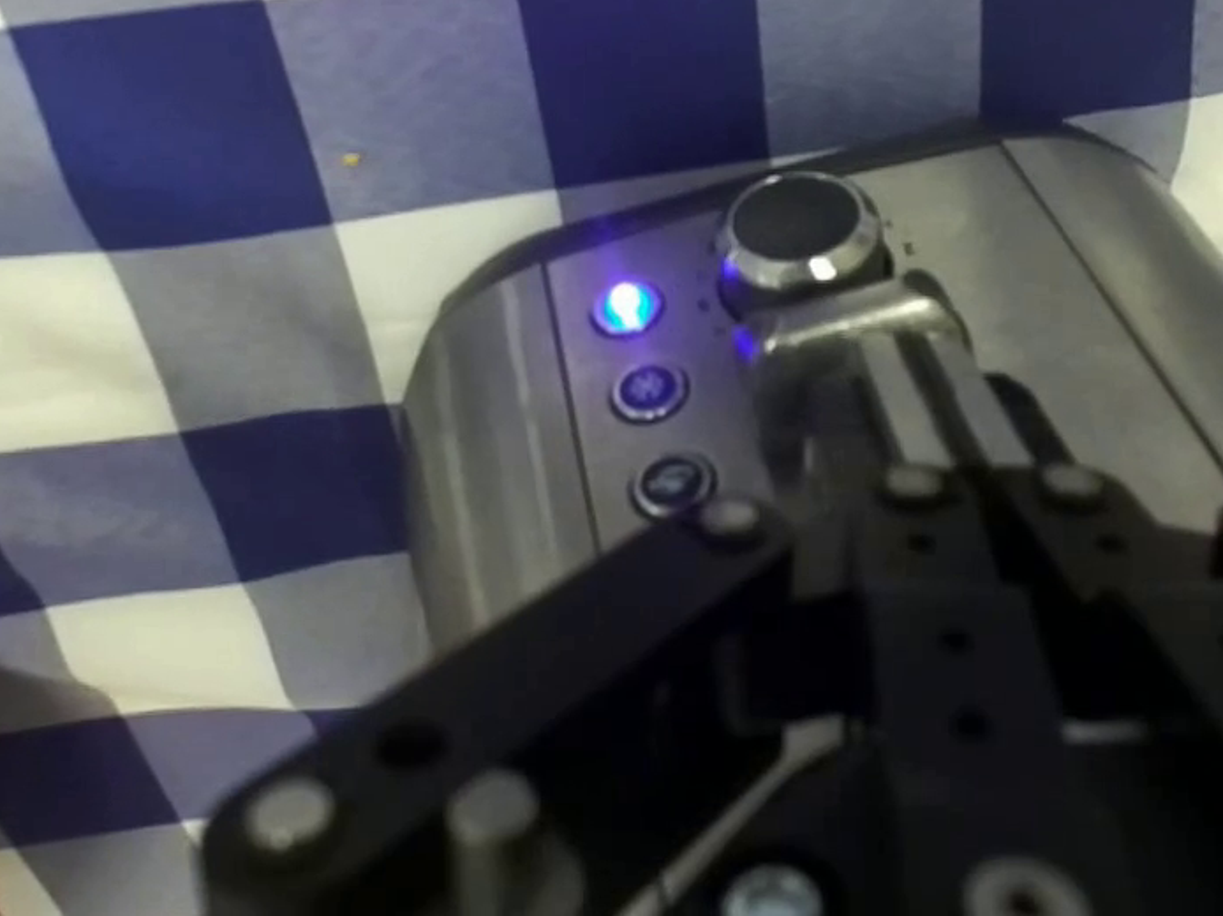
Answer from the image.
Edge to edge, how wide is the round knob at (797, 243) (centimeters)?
2.4 centimeters
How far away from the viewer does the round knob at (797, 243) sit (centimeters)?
19.2 centimeters
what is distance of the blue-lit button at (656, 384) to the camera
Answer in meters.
0.191 meters
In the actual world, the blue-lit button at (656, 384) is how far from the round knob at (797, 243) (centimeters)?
3.0 centimeters
